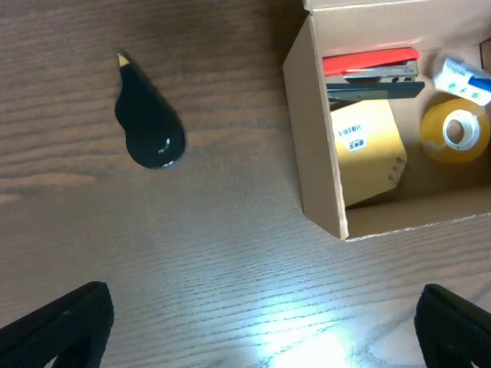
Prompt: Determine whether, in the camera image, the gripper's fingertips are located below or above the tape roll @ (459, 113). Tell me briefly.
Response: The gripper's fingertips appear below the tape roll @ (459, 113) in the camera image.

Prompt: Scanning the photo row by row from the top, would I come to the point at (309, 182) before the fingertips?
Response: Yes.

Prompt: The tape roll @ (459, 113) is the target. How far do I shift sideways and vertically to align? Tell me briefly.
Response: That's 172 millimeters to the right and 1 millimeter up.

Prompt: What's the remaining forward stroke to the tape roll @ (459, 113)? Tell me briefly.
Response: Approximately 214 millimeters.

